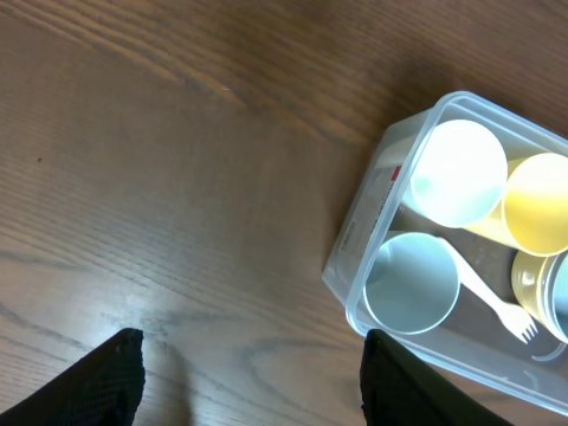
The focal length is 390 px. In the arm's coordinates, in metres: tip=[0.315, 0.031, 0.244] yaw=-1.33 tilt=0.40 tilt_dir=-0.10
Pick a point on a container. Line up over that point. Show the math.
Container: at (362, 225)
Going straight down, the gripper lands at: (205, 228)
Gap right in the picture ≈ 0.121 m
Gap up in the picture ≈ 0.009 m
Picture right, in the arm's axes = (cos(yaw), sin(yaw)) = (cos(-1.33), sin(-1.33)) = (0.238, -0.971)
Picture up, in the arm's axes = (-sin(yaw), cos(yaw)) = (0.971, 0.238)
Move = gap right · picture right + gap up · picture up = 0.121 · (0.238, -0.971) + 0.009 · (0.971, 0.238) = (0.038, -0.115) m
Goal = tip + move = (0.315, 0.031) + (0.038, -0.115) = (0.353, -0.084) m
Length of the move = √(0.038² + (-0.115)²) = 0.121 m
Lined up before moving (within 0.02 m)? 0.121 ≥ 0.02, so no
